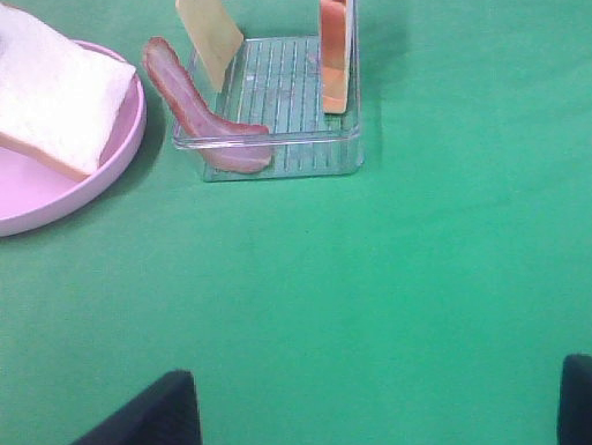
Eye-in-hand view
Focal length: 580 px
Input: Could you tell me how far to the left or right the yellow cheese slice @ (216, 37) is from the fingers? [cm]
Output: 11.7 centimeters left.
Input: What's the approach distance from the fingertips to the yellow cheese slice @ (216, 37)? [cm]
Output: 41.2 centimeters.
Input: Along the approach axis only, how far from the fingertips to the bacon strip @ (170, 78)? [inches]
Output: 12.1 inches.
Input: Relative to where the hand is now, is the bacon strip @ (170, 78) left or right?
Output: Left.
